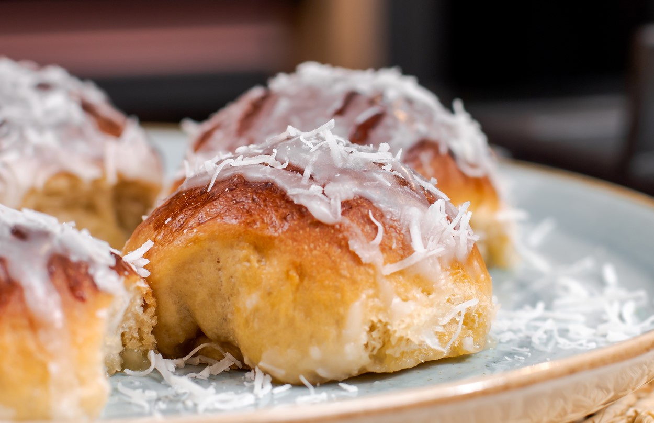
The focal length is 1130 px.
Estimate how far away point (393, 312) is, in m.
0.253
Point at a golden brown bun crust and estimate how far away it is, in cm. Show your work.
Location: (295, 286)
Endpoints: (125, 249), (489, 325)
Size in the image = √((489 − 125)² + (325 − 249)²) = 372 px
True size ≈ 8.5 cm
Distance = focal length × true size ÷ size in the image = 1130 × 8.5 ÷ 372 = 25.8 cm
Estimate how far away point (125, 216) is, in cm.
35.3
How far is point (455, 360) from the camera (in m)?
0.263
